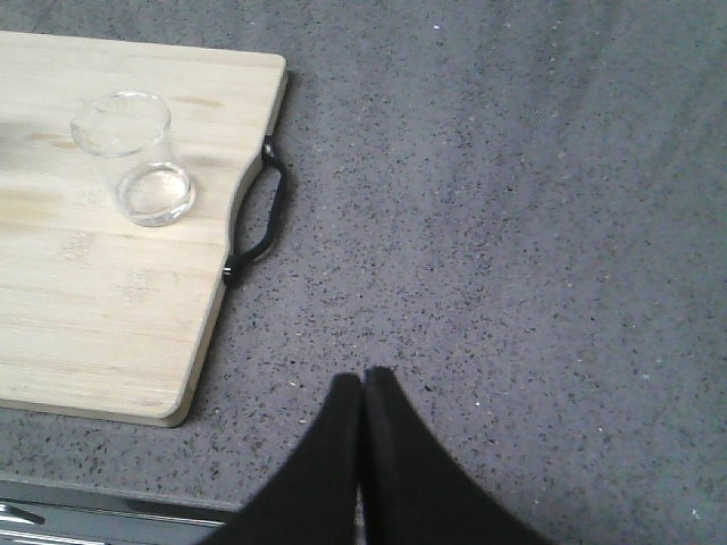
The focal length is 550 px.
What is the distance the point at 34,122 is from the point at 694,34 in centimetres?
50.8

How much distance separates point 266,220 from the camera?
1.145ft

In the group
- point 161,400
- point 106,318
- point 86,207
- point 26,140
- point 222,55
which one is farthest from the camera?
point 222,55

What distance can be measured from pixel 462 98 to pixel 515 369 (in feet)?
0.71

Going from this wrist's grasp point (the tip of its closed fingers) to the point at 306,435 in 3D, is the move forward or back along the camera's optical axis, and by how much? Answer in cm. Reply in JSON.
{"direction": "back", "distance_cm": 3.0}

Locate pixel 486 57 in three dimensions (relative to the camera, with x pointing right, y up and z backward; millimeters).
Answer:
(94, 161, -443)

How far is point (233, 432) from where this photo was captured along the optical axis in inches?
10.77

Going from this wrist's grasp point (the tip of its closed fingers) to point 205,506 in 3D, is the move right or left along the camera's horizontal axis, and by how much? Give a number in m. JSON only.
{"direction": "left", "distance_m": 0.075}

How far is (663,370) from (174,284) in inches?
10.39

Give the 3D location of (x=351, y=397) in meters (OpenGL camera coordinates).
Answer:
(-0.003, -0.024, -0.099)

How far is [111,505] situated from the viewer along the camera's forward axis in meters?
0.26

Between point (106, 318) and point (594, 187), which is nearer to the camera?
point (106, 318)

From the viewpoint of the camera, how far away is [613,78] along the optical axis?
0.43 meters

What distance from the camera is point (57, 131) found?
1.211 ft

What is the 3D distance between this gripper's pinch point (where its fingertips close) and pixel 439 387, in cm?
17.8

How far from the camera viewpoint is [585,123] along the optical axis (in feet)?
1.31

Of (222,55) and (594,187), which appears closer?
(594,187)

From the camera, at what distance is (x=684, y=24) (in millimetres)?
470

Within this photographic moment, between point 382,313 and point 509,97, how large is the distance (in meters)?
0.21

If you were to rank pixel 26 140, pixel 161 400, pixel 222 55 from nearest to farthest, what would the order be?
pixel 161 400, pixel 26 140, pixel 222 55

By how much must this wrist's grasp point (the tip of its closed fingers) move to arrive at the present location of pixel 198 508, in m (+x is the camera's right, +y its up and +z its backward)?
(-0.078, -0.081, -0.139)

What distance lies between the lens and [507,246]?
33.9 centimetres

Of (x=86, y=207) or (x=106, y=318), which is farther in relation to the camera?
(x=86, y=207)

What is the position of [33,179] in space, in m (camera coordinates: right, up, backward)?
(-0.206, 0.050, -0.345)

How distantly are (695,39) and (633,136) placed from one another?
14.0 centimetres

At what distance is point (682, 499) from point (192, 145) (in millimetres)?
334

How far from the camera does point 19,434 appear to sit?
27.3 centimetres
